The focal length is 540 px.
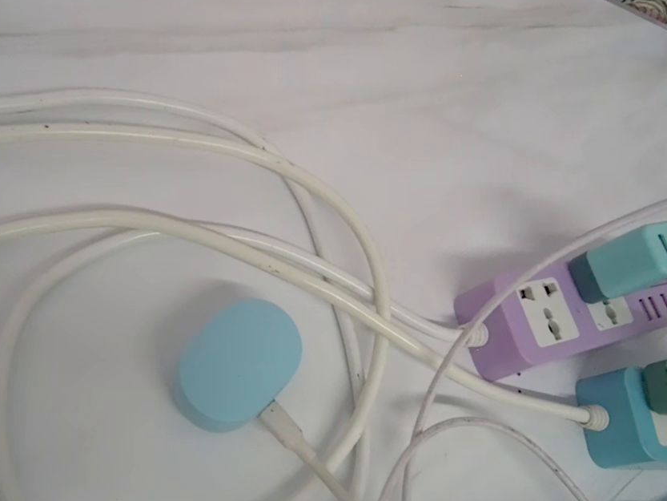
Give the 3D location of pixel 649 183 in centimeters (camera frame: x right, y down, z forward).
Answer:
(24.1, -4.5, 47.5)

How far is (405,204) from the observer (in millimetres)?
335

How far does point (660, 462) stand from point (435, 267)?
154 mm

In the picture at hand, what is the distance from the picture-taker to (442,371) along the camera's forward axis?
263 mm

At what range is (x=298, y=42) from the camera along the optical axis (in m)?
0.350

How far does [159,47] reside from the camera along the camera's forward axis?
294 mm

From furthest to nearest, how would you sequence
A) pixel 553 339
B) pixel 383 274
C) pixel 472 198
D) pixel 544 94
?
pixel 544 94 → pixel 472 198 → pixel 553 339 → pixel 383 274

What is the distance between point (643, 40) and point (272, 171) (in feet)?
1.438

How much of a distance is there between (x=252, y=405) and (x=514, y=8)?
16.01 inches

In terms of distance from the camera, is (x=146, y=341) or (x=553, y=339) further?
(x=553, y=339)

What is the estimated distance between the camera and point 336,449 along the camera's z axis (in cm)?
23.9

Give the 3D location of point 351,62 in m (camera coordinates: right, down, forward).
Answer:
(0.008, -0.109, 0.365)

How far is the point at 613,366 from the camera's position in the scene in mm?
363

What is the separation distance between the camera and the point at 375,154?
34.1 centimetres

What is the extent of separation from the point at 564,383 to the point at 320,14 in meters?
0.262

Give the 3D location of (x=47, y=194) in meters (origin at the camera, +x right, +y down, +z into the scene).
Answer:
(-0.128, -0.023, 0.228)

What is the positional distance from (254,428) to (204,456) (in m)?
0.026

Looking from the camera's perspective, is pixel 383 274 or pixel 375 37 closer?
pixel 383 274

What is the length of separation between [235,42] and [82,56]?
9.0 cm

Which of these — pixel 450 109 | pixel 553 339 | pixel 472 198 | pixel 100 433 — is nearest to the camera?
pixel 100 433

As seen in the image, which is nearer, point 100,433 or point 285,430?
point 100,433

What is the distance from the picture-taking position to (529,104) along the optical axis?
1.448ft

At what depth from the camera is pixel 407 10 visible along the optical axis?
41.8 centimetres
